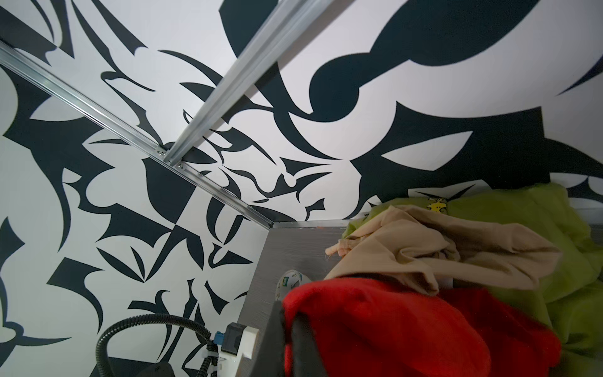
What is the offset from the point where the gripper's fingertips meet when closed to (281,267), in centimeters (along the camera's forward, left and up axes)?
(55.0, 2.4, -17.1)

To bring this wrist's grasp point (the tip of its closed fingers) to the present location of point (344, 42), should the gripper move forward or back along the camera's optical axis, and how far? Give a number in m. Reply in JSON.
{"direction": "forward", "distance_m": 0.141}

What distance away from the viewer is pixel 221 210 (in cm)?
74.1

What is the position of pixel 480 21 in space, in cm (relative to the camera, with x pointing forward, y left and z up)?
(18.5, -16.8, 13.8)

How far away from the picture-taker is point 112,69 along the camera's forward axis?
1.311 ft

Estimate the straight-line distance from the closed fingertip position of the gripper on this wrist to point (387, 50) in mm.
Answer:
258

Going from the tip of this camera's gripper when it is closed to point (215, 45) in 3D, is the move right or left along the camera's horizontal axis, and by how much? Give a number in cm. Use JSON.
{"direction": "left", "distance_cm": 9.9}

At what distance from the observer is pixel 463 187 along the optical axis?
13.56 inches

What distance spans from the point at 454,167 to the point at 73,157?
2.657 ft

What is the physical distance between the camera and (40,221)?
1.546 feet

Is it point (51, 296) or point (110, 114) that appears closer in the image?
point (51, 296)

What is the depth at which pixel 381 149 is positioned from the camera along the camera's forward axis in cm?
34.7

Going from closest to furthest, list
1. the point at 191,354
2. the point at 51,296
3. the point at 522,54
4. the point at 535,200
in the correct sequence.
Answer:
the point at 522,54
the point at 535,200
the point at 51,296
the point at 191,354

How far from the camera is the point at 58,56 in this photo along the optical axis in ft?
1.383

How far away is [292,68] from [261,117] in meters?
0.117

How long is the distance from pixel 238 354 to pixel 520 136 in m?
0.440

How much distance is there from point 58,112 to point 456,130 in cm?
81.9

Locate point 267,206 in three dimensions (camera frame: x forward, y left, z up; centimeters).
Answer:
(72.8, 7.6, -5.4)

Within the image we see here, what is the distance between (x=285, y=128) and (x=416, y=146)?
8.45 inches

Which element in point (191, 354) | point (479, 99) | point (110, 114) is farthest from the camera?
point (191, 354)

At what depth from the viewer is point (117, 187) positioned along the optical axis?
566mm

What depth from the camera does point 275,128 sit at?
395 mm

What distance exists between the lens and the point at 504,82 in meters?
0.215

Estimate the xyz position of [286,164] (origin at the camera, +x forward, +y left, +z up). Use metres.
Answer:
(0.477, 0.006, 0.055)

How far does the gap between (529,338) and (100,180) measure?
0.816 meters

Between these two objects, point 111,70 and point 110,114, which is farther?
point 110,114

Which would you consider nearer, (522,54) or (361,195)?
(522,54)
